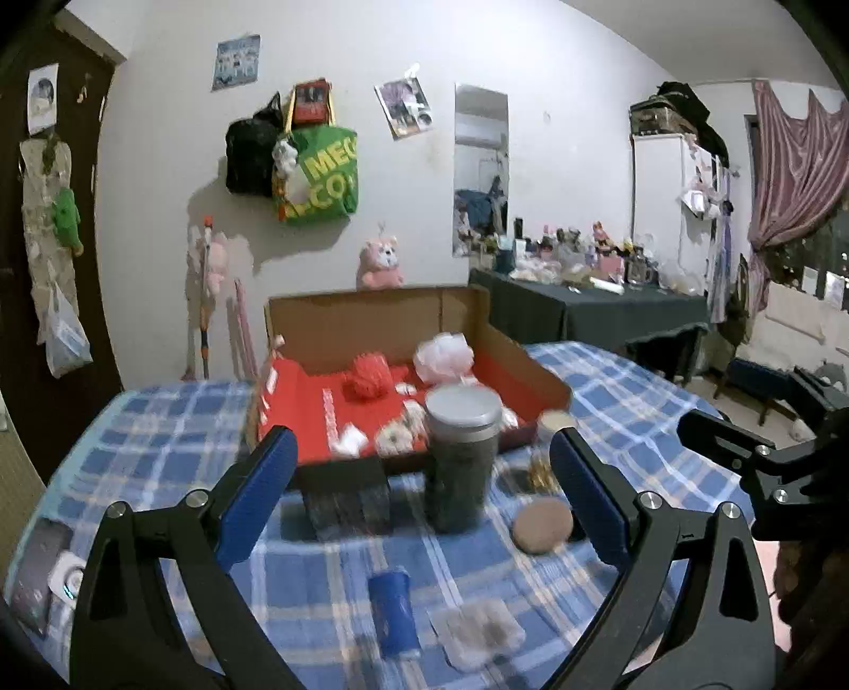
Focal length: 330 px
What's the actual width across the grey lid located at x=461, y=413?

I'd say 2.0 in.

How far does the camera sit from the cardboard box located at x=325, y=331?

Around 19.9 in.

Could you estimate how far the grey lid located at x=461, y=413 is from the camera?

It's 8.6 in away.

